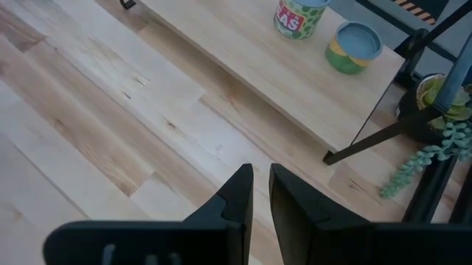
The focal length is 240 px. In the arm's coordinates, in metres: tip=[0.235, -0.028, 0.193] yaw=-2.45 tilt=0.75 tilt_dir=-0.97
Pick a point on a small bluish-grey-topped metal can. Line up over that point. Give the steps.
Small bluish-grey-topped metal can: at (299, 13)
Where the gripper would land: (230, 213)
Gap right in the picture ≈ 0.080 m
Gap up in the picture ≈ 0.245 m
Picture right, in the arm's axes = (cos(yaw), sin(yaw)) = (cos(-2.45), sin(-2.45)) = (-0.770, -0.638)
Picture up, in the arm's axes = (-sin(yaw), cos(yaw)) = (0.638, -0.770)
Move = gap right · picture right + gap up · picture up = 0.080 · (-0.770, -0.638) + 0.245 · (0.638, -0.770) = (0.095, -0.240) m
Goal = tip + move = (0.235, -0.028) + (0.095, -0.240) = (0.330, -0.268) m
Length of the move = √(0.095² + (-0.240)²) = 0.258 m
Lined up before moving (within 0.02 m)? 0.258 ≥ 0.02, so no
